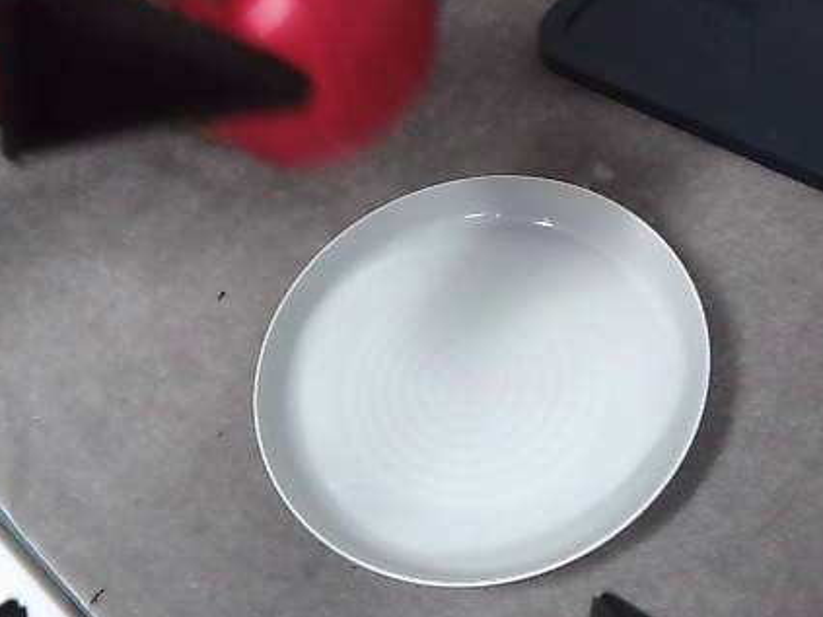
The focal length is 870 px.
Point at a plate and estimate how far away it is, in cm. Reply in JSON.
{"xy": [314, 475], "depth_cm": 37.9}
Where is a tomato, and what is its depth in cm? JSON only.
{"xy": [325, 37], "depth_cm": 23.6}
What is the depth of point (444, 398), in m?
0.38
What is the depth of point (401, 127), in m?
0.45
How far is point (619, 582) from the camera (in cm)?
32.4
